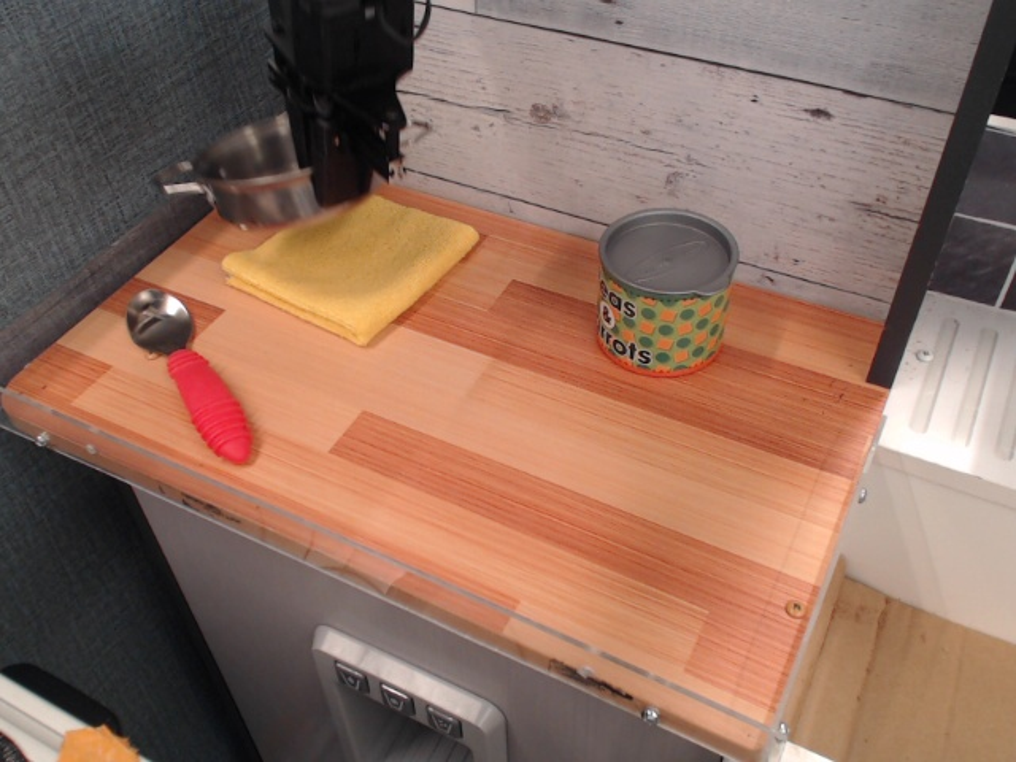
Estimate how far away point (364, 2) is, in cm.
40.0
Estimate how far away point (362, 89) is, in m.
0.420
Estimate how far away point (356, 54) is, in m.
0.413
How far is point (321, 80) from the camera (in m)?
0.415
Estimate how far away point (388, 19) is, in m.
0.413
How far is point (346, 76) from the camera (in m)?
0.417
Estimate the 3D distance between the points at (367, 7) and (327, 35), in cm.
2.1
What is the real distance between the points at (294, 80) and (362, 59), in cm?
5.4
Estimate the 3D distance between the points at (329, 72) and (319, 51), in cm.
0.9
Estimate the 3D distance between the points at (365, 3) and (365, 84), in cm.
3.5
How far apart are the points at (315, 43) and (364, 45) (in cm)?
2.1
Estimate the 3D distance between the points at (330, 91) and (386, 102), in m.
0.025
